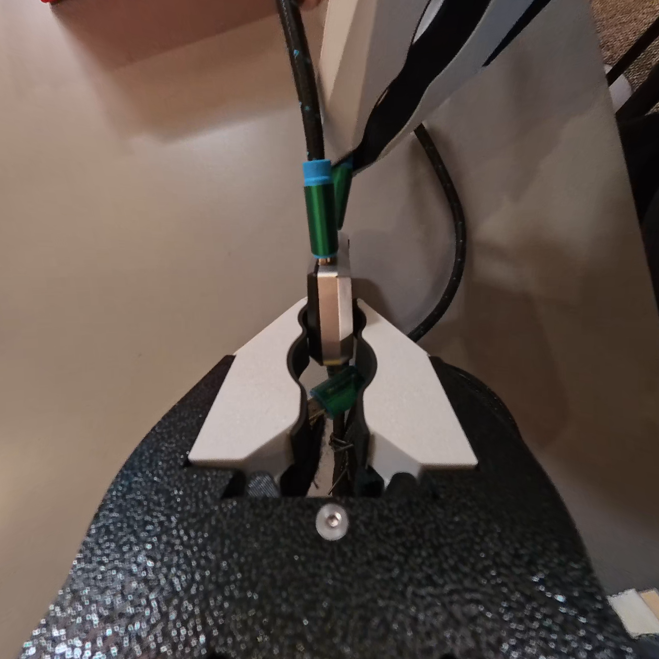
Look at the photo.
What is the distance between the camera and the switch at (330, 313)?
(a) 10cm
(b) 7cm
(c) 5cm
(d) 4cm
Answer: (a) 10cm
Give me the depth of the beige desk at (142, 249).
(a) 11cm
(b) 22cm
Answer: (b) 22cm
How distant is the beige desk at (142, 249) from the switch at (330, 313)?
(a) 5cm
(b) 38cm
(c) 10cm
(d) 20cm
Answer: (d) 20cm
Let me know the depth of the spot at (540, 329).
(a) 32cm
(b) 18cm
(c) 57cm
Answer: (b) 18cm
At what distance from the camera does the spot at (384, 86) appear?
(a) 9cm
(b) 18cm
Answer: (a) 9cm
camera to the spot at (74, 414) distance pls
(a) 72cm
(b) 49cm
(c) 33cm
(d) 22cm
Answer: (d) 22cm
